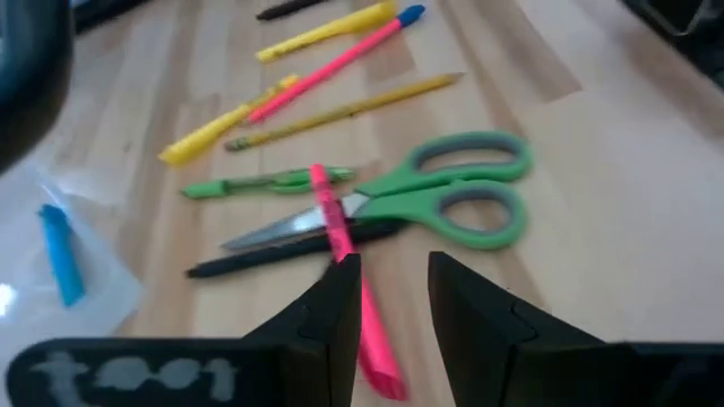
the black pen @ <283, 251> axial distance ahead of gripper = 10.0 cm
hand lateral shift for the black pen @ <283, 251> = left by 5.9 cm
the green pen @ <260, 184> sideways correction = left by 8.4 cm
the pink pen @ <375, 339> lateral offset relative to the gripper = left by 0.5 cm
sideways move to the green-handled scissors @ <454, 198> = right by 3.9 cm
the green pen @ <260, 184> forward offset from the fingertips along the approach axis = 15.1 cm
the green-handled scissors @ <454, 198> axial distance ahead of gripper = 9.6 cm
